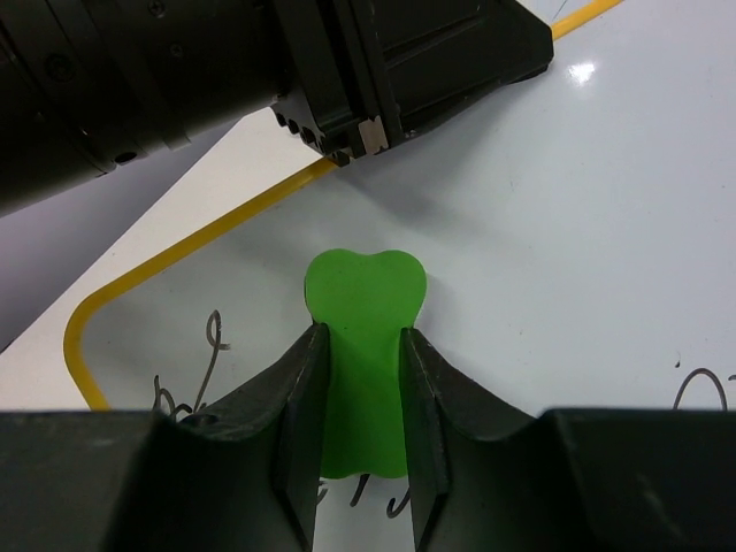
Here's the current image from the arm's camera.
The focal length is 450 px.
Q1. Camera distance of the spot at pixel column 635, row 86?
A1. I'd say 0.156 m.

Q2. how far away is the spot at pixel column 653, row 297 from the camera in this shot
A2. I'd estimate 0.151 m.

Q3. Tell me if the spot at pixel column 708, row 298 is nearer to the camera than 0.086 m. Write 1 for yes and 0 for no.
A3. 0

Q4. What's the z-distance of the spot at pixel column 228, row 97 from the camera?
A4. The depth is 0.123 m.

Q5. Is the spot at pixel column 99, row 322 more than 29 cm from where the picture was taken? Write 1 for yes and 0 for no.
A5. 0

